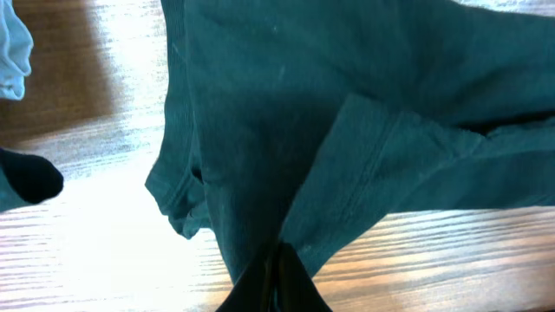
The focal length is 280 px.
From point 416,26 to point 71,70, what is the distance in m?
0.209

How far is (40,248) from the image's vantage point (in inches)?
8.19

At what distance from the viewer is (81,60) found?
15.9 cm

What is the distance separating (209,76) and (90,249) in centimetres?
16.3

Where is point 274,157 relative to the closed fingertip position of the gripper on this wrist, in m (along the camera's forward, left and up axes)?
(0.094, 0.001, 0.033)

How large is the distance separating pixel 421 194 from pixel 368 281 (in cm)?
10.4

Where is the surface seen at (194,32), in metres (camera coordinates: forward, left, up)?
(0.159, 0.047, 0.071)

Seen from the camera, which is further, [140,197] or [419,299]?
[419,299]

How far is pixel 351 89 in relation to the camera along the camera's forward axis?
0.186m

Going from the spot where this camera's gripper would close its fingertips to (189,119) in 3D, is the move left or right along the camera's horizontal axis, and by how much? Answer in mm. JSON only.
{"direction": "left", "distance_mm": 55}

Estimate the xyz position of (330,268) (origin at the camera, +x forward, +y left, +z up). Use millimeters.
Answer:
(256, -48, -102)

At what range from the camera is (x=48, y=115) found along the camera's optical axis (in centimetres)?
17.0

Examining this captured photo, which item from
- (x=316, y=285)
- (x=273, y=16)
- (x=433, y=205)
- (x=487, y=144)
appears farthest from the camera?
(x=316, y=285)

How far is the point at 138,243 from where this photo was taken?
0.218 m

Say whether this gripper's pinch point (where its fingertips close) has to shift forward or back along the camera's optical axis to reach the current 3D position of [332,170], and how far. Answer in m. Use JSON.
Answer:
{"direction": "forward", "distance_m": 0.096}

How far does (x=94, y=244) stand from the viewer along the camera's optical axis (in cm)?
21.3

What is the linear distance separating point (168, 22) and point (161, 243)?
0.159 metres

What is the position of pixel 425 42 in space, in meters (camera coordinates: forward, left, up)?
(0.179, -0.095, 0.073)

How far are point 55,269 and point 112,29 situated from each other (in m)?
0.189

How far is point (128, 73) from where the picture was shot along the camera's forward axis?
16.6cm

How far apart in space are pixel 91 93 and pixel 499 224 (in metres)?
0.349

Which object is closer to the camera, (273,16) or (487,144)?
(273,16)

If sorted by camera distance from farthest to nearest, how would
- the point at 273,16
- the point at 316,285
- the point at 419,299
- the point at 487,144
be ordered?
the point at 419,299 → the point at 316,285 → the point at 487,144 → the point at 273,16

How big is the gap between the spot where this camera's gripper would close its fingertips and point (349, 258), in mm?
182

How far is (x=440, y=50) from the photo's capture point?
0.182 m

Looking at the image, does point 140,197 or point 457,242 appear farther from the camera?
point 457,242

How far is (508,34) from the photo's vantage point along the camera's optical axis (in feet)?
0.596
